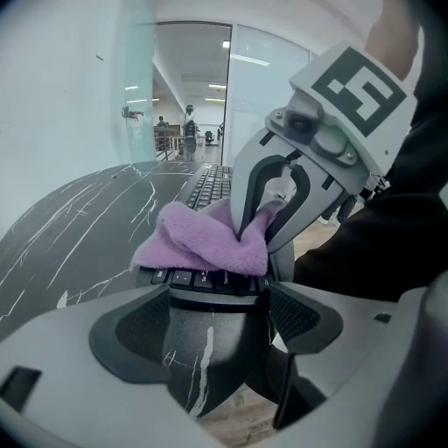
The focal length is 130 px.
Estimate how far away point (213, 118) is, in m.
3.129
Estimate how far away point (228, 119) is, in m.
1.364
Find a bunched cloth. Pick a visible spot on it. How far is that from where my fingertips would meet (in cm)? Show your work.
Where the fingertips would meet: pixel (232, 283), depth: about 11.0 cm
Bunched cloth: pixel (199, 241), depth: about 10.9 cm
Forward = object depth - fingertip depth = 10.9 - 11.0 = -0.1 cm
Right of the fingertips: about -2.8 cm
Down from the fingertips: about -3.8 cm
Straight-line distance = sqrt(forward^2 + right^2 + down^2) = sqrt((-0.1)^2 + (-2.8)^2 + (-3.8)^2) = 4.7 cm
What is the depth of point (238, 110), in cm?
130.8
